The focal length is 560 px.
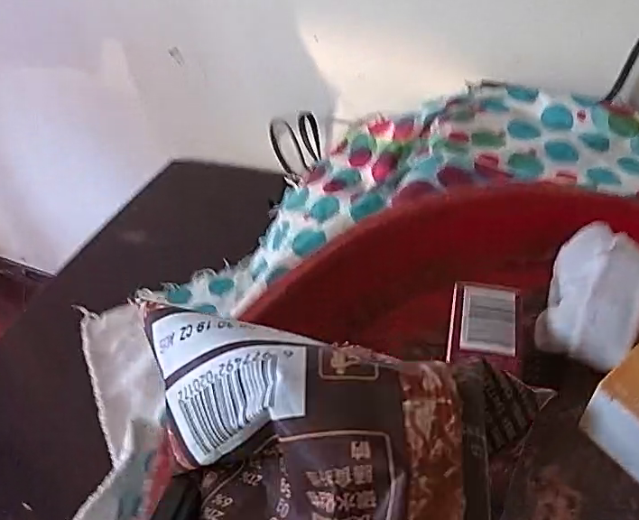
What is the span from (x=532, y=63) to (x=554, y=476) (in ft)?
1.145

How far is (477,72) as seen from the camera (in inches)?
17.56

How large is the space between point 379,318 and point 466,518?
0.537 ft

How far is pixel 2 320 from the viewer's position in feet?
3.772

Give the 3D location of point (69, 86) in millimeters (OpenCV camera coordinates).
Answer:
(-339, -249, 685)

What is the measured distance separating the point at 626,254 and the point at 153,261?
1.432ft

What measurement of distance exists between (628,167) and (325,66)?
296mm

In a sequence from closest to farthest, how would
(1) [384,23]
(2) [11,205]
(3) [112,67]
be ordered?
(1) [384,23] < (3) [112,67] < (2) [11,205]

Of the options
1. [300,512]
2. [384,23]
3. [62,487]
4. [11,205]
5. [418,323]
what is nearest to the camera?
[300,512]

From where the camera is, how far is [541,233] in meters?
0.258

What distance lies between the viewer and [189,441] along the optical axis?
0.104 meters

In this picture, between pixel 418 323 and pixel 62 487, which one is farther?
pixel 62 487

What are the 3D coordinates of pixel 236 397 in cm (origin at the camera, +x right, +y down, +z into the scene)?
(-1.6, 2.5, 10.0)

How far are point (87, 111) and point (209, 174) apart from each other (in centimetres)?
23.1

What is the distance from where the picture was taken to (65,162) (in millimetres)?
807

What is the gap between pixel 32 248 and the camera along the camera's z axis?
1.065 m

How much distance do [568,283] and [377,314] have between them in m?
0.086

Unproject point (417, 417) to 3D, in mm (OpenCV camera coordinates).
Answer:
(18, 28, 95)

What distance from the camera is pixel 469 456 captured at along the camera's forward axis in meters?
0.094

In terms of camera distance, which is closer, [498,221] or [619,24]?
[498,221]

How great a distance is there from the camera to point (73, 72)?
663mm

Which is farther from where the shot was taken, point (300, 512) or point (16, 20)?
point (16, 20)

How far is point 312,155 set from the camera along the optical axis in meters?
0.575
